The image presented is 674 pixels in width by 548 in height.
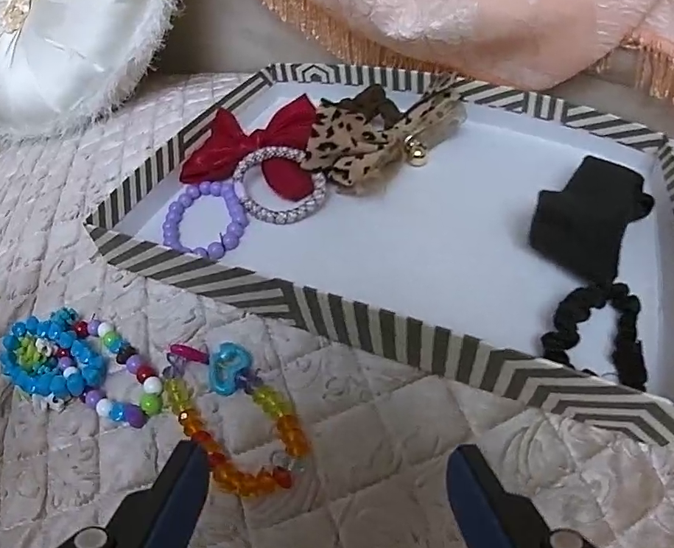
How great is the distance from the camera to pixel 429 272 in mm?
230

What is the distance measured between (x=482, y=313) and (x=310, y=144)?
13.2 cm

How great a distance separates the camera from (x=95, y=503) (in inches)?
6.23

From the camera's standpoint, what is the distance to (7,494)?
0.160 m

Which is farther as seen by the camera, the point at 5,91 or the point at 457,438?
the point at 5,91

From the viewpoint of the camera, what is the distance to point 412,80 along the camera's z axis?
13.02 inches

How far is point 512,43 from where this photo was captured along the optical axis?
0.323m

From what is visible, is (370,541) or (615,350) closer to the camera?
(370,541)

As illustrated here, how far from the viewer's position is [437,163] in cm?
29.4

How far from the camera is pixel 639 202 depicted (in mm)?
226

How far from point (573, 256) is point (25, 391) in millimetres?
290

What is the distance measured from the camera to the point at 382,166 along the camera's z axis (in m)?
0.293

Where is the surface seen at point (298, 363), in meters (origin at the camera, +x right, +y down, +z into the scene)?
(-0.018, 0.041, 0.204)

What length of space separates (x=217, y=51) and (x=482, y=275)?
0.496m

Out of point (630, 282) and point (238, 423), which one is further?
point (630, 282)

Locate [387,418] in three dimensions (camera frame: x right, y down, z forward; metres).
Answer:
(0.021, 0.060, 0.180)

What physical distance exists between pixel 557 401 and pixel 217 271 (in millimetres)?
159

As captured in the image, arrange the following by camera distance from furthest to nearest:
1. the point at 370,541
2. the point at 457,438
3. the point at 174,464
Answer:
1. the point at 457,438
2. the point at 370,541
3. the point at 174,464

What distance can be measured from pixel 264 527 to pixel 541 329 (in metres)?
0.152

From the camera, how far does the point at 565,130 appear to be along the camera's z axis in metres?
0.296

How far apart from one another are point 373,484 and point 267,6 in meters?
0.509

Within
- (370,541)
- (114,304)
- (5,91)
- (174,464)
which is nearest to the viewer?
(174,464)

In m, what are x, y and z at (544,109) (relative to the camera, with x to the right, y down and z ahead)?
(0.152, -0.126, 0.294)
